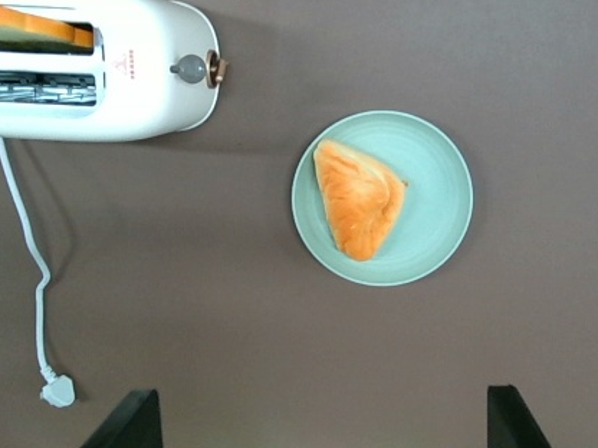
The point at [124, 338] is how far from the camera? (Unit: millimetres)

Roughly 712 millimetres

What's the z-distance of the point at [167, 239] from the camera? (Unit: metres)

Roughly 0.672 metres

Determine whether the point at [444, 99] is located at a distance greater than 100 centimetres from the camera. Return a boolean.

False

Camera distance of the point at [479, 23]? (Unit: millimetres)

Roughly 561 millimetres

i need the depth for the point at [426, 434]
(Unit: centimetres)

Roughly 69.5 centimetres

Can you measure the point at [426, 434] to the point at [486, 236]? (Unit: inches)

Roughly 10.5 inches

